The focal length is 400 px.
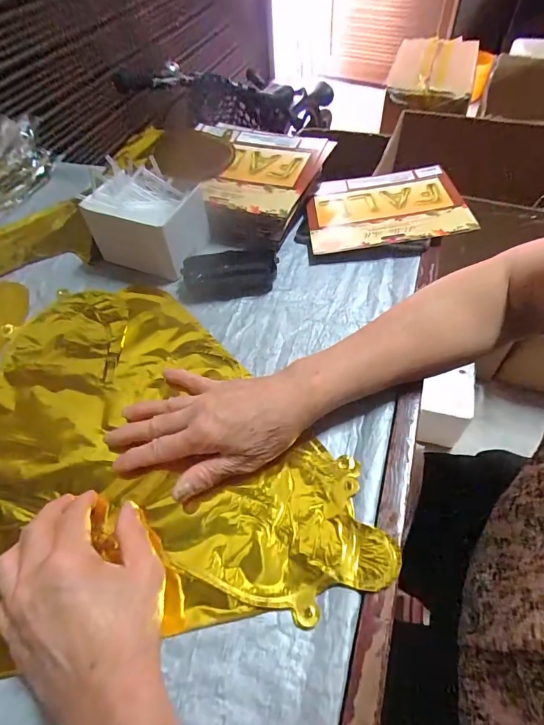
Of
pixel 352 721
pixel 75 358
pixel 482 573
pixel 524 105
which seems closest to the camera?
pixel 352 721

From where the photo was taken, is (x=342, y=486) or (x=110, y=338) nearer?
(x=342, y=486)

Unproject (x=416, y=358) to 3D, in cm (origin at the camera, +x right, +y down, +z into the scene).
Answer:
(12.0, -0.3, 33.2)

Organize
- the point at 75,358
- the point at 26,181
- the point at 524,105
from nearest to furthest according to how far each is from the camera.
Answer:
the point at 75,358 → the point at 26,181 → the point at 524,105

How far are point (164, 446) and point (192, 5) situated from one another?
159.7cm

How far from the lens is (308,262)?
0.493 meters

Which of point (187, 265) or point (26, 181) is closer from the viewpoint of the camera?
point (187, 265)

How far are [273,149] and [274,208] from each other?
12.2cm

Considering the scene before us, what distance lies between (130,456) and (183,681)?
0.165 meters

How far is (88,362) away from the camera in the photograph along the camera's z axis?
16.62 inches

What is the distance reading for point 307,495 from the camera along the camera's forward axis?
0.321 meters

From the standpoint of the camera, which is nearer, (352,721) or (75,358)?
(352,721)

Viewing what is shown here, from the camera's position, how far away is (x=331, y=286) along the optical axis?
1.534ft

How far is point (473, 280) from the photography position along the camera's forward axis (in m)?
0.351

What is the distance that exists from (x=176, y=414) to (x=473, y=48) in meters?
1.829

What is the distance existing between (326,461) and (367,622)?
0.117 m

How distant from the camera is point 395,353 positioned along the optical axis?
1.082ft

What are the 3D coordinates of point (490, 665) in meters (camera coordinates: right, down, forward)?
(0.149, 0.207, 0.272)

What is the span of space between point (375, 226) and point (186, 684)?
19.05 inches

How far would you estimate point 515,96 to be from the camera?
133.5 centimetres

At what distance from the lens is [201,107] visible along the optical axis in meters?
1.009

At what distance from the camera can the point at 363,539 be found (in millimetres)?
290

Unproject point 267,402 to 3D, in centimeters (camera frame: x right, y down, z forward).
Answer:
(-0.4, 3.2, 32.1)
